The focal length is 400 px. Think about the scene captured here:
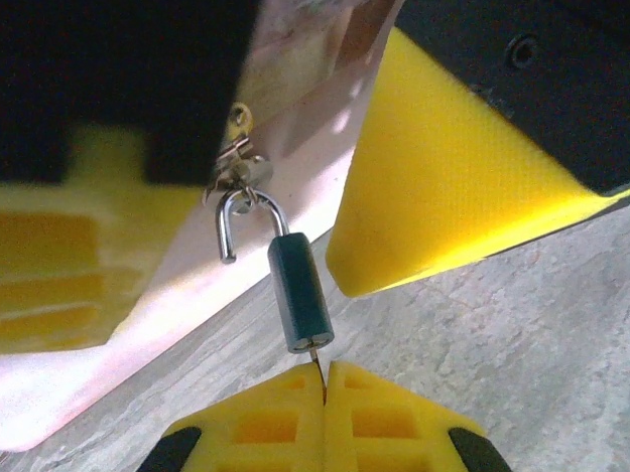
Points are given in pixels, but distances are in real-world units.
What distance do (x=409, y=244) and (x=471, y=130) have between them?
2.6 cm

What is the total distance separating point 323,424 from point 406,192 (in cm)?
4.7

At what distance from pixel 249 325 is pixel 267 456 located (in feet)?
0.314

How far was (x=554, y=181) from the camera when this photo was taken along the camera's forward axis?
6.0 centimetres

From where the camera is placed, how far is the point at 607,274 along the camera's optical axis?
0.452 ft

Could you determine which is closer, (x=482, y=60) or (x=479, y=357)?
(x=482, y=60)

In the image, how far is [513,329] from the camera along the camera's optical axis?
13.3 centimetres

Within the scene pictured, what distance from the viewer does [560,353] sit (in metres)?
0.126

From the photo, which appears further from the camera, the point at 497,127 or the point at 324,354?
the point at 324,354

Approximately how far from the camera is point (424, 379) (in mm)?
130

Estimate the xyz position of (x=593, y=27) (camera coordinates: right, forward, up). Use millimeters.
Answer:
(37, 51, 28)

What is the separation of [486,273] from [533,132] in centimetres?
9.6

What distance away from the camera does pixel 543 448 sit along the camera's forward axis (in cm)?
11.3

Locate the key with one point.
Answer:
(316, 361)

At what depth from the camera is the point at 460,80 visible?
67 millimetres

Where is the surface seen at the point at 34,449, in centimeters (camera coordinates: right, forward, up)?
(-10.1, 14.1, -7.7)

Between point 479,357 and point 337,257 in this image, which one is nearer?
point 337,257

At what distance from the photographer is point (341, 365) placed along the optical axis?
88 mm
